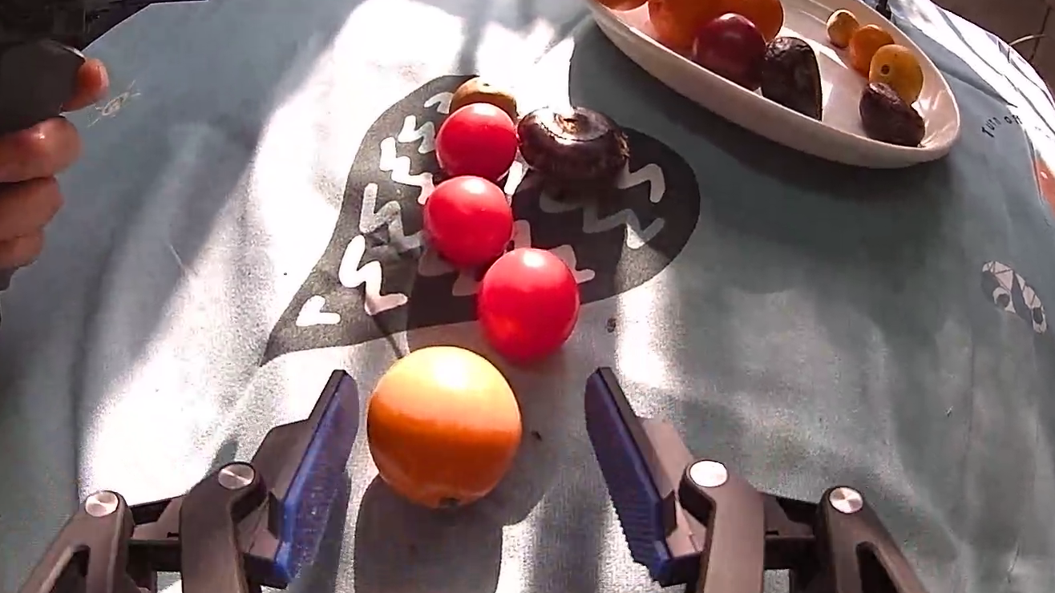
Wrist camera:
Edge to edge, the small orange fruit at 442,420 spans 0.035 meters.
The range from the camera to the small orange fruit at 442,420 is 0.102 meters.
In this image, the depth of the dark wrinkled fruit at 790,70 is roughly 0.170 meters.
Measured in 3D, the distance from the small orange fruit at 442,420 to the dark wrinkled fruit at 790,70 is 0.196 meters.
